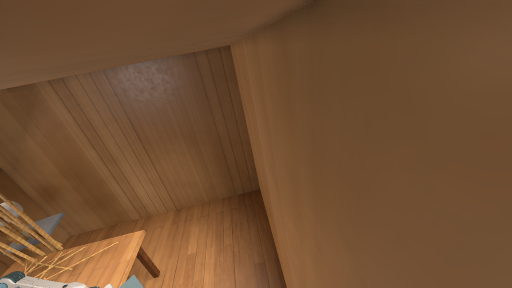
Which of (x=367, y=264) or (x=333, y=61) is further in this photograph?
(x=367, y=264)

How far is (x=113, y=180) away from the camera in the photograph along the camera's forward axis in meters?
2.964

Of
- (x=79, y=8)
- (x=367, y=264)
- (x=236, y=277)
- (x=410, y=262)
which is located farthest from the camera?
(x=236, y=277)

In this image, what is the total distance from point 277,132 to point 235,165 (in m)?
2.708

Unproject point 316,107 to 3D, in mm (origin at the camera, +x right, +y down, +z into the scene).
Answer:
(81, -49, 249)

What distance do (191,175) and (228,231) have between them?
1.095 meters

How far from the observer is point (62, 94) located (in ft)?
7.623

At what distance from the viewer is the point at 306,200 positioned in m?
0.407

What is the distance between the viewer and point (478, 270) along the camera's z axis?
0.098 meters

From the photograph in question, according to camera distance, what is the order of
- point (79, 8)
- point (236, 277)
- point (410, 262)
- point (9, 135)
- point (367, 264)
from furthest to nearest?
point (9, 135) > point (236, 277) > point (367, 264) > point (410, 262) > point (79, 8)

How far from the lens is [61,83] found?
2270 millimetres

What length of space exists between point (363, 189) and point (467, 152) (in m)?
0.102

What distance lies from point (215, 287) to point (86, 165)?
2.546 m

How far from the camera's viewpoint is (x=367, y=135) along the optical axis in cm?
16.0

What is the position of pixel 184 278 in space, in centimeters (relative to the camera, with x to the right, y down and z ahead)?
(-90.2, 169.7, 234.3)

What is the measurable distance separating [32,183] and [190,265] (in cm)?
269.0

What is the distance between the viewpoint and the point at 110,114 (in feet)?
8.258

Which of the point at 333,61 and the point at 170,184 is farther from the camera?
the point at 170,184

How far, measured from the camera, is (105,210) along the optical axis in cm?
319.4

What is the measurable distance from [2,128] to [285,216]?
3.770 meters

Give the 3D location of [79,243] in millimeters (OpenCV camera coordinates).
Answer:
(-2968, 1673, 3123)

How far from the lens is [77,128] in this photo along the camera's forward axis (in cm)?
253.0
